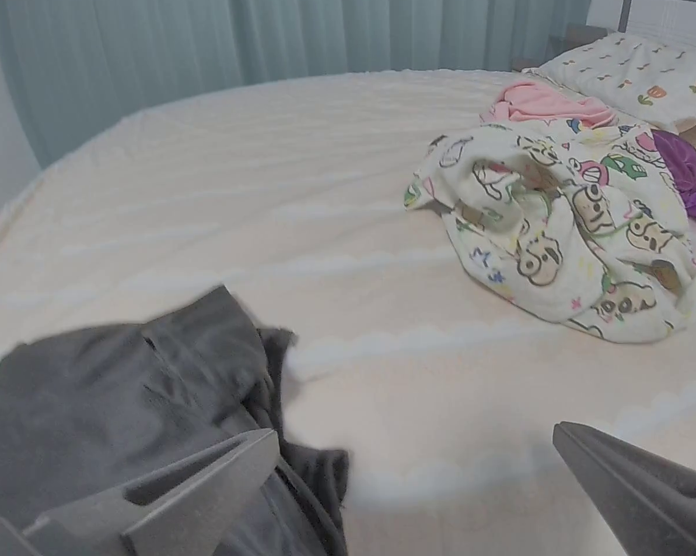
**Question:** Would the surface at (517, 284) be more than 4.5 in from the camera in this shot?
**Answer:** Yes.

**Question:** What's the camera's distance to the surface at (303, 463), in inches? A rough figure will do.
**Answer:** 5 in.

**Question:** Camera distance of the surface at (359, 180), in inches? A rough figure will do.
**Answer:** 13 in.

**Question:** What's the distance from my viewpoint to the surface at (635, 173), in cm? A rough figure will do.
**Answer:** 19 cm.

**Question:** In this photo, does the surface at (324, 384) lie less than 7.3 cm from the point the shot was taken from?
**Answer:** No.

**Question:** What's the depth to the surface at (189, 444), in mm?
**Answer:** 135 mm.

